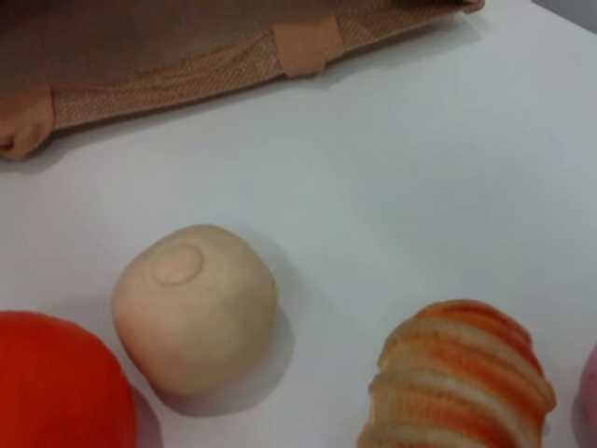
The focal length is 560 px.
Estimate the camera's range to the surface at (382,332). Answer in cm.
About 22.8 centimeters.
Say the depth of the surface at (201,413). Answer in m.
I'd say 0.209 meters.
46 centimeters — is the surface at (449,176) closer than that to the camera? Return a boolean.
True
